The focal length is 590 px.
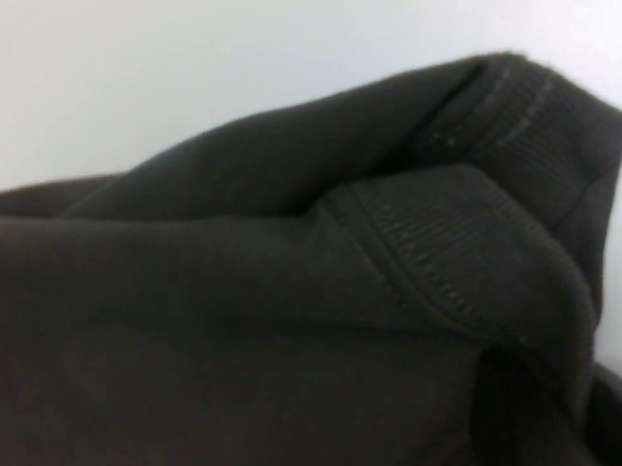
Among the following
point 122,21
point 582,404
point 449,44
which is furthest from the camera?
point 122,21

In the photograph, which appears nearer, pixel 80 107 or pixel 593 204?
pixel 593 204

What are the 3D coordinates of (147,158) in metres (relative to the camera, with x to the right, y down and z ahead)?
(-0.040, -0.018, 0.146)

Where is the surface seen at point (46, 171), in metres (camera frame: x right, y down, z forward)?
(-0.072, -0.017, 0.161)

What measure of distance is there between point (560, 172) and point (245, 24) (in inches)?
2.89

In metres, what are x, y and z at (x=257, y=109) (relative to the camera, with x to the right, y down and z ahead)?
(-0.012, -0.028, 0.133)

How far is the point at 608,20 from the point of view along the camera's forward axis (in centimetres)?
10.3

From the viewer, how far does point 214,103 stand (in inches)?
5.40

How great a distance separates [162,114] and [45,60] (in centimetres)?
4.0

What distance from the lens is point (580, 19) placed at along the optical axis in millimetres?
105

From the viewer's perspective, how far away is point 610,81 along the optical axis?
10.4 centimetres

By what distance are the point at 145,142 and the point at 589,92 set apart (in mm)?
99

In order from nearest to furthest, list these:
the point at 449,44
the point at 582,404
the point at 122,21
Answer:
the point at 582,404
the point at 449,44
the point at 122,21

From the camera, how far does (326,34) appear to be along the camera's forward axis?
0.124 m

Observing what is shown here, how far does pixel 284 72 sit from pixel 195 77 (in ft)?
0.076

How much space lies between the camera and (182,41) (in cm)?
13.9

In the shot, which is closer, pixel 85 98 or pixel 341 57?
pixel 341 57

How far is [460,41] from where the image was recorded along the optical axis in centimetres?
11.4

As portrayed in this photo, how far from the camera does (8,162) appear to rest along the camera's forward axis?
0.166m

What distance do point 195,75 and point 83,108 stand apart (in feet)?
0.116

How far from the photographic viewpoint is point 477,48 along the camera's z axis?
0.113 metres

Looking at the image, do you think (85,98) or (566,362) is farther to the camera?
(85,98)

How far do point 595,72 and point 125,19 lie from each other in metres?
0.106
